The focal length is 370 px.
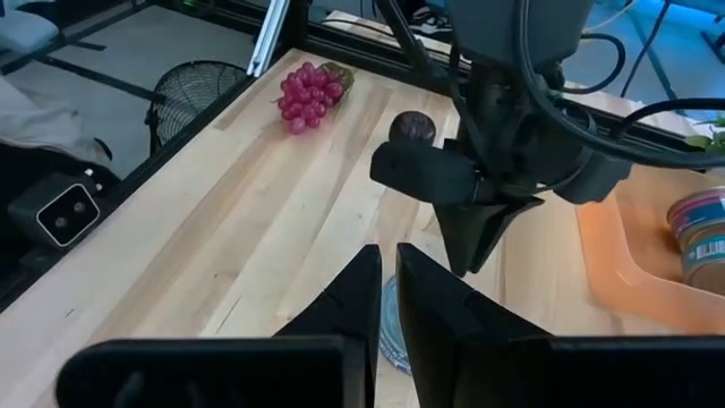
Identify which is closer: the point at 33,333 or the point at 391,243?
the point at 33,333

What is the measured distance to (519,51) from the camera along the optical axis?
0.542 feet

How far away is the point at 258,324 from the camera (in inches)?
11.76

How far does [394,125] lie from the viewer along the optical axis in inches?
17.49

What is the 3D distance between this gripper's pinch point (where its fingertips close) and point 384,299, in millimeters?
232

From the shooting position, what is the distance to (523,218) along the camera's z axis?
42.6cm

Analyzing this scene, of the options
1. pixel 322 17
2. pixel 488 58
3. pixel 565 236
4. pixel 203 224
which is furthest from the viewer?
pixel 322 17

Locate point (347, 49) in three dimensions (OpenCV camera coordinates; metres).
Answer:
(-0.023, -0.247, 0.599)

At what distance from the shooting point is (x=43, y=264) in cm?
29.9

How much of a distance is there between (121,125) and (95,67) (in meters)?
0.54

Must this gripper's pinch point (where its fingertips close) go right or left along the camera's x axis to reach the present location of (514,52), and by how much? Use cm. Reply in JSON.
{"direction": "right", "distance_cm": 6.0}

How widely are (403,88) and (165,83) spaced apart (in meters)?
0.84

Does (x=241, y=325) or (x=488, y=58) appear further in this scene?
(x=241, y=325)

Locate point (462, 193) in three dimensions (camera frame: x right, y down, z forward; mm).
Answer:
(61, -5, 223)

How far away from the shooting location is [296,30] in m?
0.59

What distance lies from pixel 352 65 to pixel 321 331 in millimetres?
588

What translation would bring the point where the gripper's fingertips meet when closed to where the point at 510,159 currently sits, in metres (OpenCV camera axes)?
(0.082, -0.044, 0.118)

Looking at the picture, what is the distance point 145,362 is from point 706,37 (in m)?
5.22

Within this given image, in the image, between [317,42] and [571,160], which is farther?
[317,42]

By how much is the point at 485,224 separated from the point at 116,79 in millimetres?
2163

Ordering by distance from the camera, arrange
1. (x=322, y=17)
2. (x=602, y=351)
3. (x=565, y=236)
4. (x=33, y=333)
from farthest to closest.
(x=322, y=17) → (x=565, y=236) → (x=33, y=333) → (x=602, y=351)

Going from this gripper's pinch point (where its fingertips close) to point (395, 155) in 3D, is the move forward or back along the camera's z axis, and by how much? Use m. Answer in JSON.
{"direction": "forward", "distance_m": 0.117}

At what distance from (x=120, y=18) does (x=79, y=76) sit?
0.67m

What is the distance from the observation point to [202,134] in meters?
0.44

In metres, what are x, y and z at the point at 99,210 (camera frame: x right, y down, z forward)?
(-0.235, 0.008, 0.328)

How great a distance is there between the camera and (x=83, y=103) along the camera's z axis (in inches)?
66.75

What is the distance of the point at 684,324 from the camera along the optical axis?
34.5 cm
